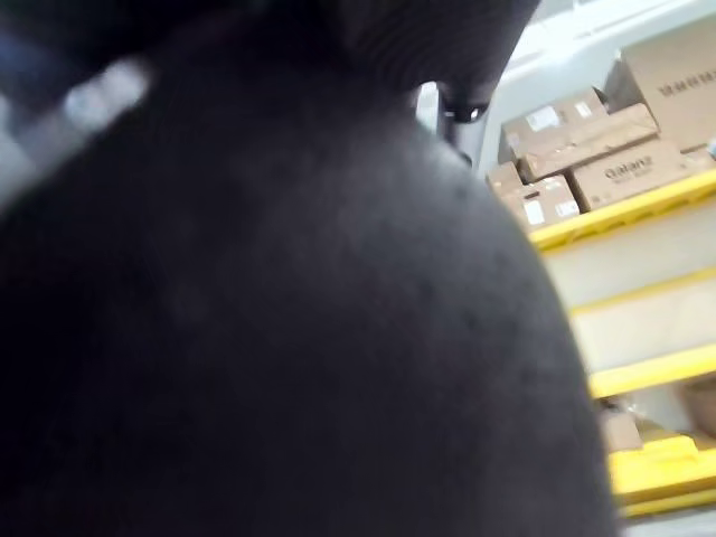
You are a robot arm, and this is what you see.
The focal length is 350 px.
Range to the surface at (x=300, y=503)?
6.2 cm
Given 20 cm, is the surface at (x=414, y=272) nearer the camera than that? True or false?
true
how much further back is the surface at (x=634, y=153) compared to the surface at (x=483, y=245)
133.6 cm
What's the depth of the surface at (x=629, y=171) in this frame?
142.5 cm
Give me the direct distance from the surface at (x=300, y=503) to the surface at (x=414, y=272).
5.1 cm
